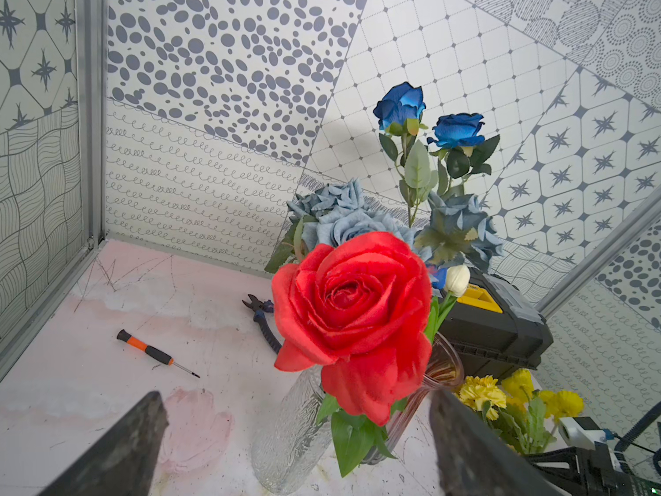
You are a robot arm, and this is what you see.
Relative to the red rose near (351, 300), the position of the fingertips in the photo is lower.
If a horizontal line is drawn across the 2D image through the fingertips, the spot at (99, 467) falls below it.
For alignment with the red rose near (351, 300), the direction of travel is right.
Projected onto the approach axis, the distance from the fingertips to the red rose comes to 5.1cm.
